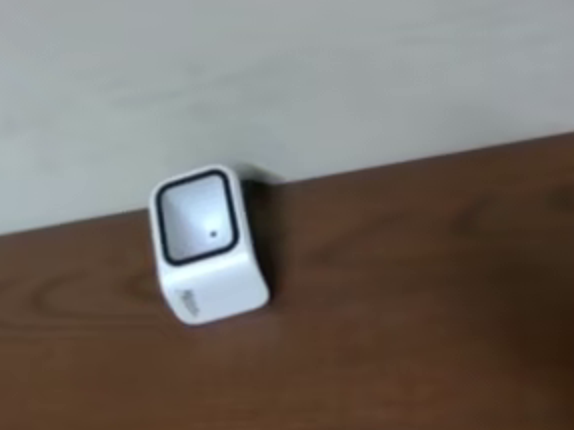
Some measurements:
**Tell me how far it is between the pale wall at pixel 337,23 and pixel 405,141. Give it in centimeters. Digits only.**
15.0

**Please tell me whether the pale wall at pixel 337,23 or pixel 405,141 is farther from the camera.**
pixel 405,141

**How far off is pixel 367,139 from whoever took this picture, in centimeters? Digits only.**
63.6

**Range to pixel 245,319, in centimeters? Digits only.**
59.4

